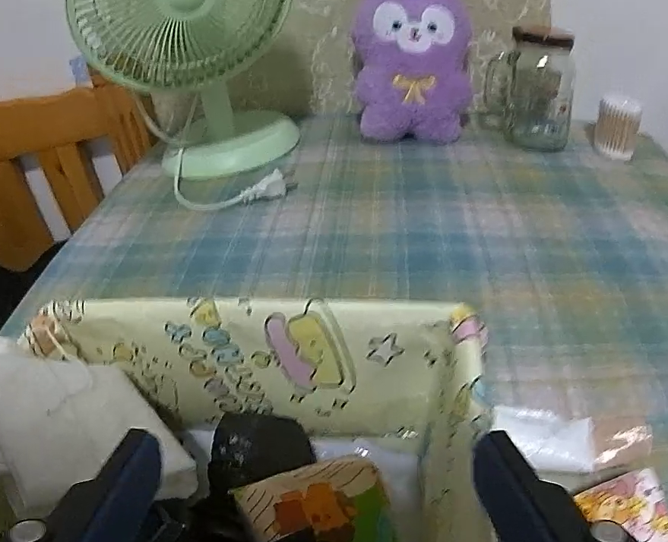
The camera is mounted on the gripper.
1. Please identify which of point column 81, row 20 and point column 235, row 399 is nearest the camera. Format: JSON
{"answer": "point column 235, row 399"}
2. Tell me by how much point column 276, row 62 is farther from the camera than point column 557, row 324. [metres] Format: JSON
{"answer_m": 0.297}
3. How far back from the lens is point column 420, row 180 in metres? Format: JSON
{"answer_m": 0.454}
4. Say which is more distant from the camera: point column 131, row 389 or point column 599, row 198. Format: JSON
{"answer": "point column 599, row 198"}
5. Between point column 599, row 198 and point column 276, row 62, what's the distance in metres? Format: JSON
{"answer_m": 0.434}
